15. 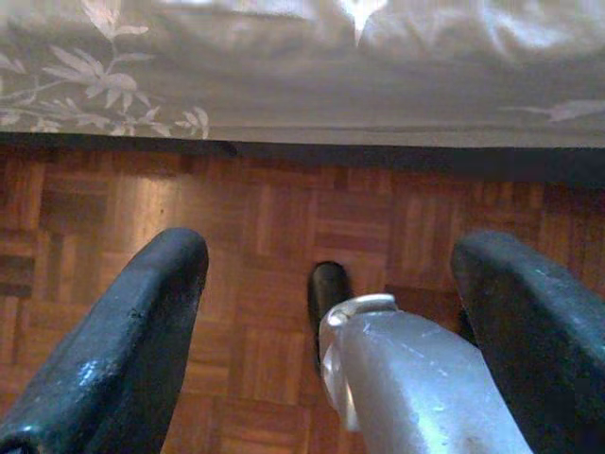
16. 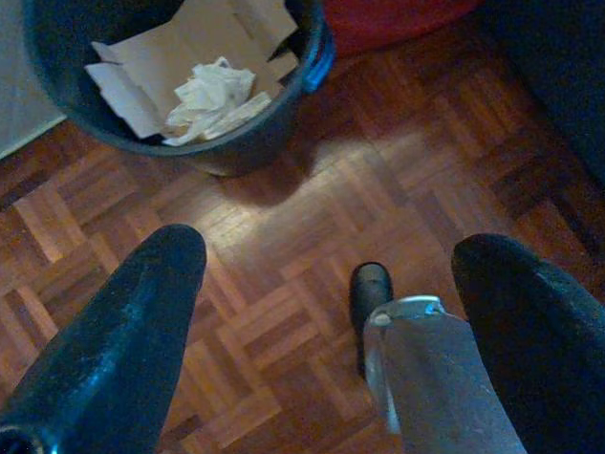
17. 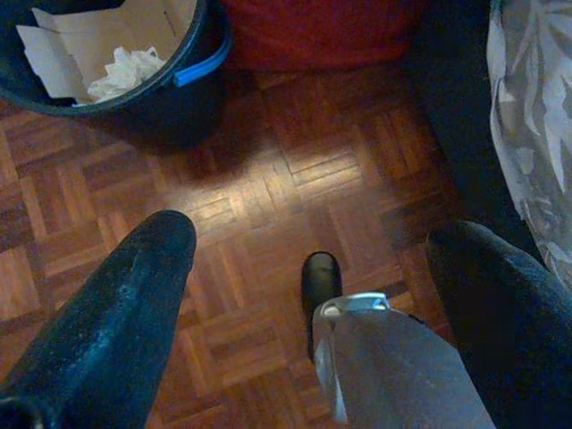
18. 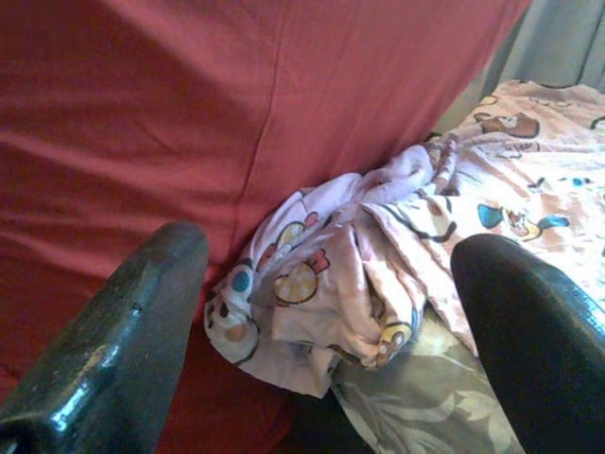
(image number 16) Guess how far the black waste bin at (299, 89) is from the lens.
Roughly 36.0 cm from the viewpoint.
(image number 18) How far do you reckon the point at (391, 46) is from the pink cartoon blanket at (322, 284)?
~30.3 cm
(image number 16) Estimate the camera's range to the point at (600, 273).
The camera is 60.7 cm from the point at (600, 273).
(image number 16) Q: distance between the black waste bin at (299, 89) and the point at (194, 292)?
Straight line: 30.7 cm.
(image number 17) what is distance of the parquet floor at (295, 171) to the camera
Looks like 65.4 cm.
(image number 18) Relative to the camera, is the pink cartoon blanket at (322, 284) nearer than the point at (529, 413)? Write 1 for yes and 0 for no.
0
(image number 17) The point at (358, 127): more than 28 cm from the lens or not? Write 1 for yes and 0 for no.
1
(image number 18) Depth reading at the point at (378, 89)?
The depth is 52.7 cm.
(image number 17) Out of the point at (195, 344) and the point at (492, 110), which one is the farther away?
Probably the point at (195, 344).
